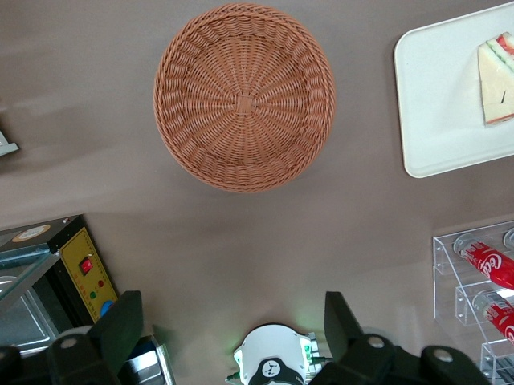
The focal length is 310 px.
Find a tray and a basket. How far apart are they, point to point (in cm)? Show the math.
Tray: pixel (438, 103), depth ≈ 56.5 cm
Basket: pixel (244, 95), depth ≈ 53.7 cm
Offset across the image ≈ 35.2 cm
Depth offset = 56.5 - 53.7 = 2.8 cm
Straight-line distance = √(offset across the image² + depth offset²) = √(35.2² + 2.8²) = 35.3 cm
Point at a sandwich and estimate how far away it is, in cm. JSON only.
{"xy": [498, 75], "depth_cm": 52.8}
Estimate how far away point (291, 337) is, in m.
0.704
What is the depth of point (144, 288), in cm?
68.8
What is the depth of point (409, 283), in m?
0.710
